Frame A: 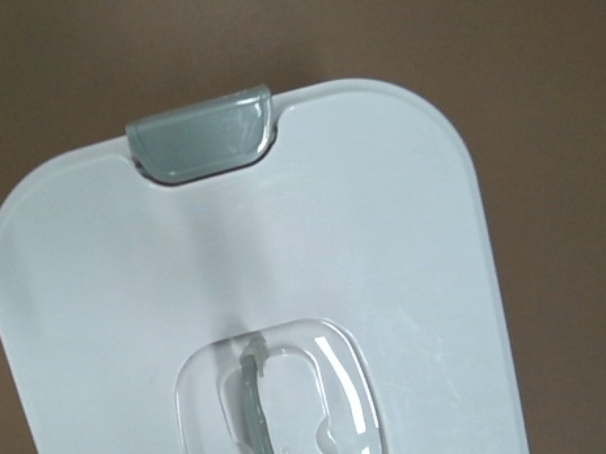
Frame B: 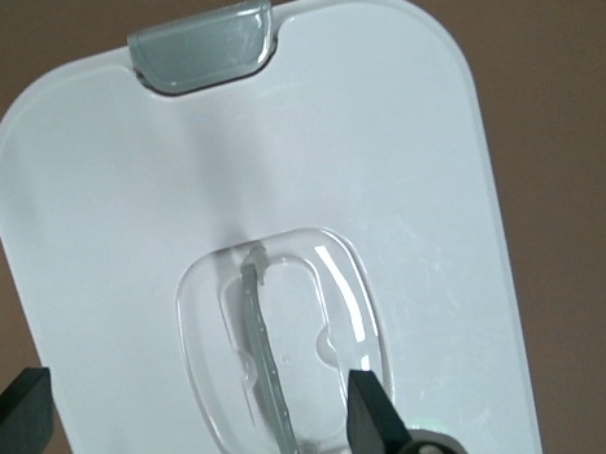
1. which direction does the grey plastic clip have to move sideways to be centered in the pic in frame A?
right
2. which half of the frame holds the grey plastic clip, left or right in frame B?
left
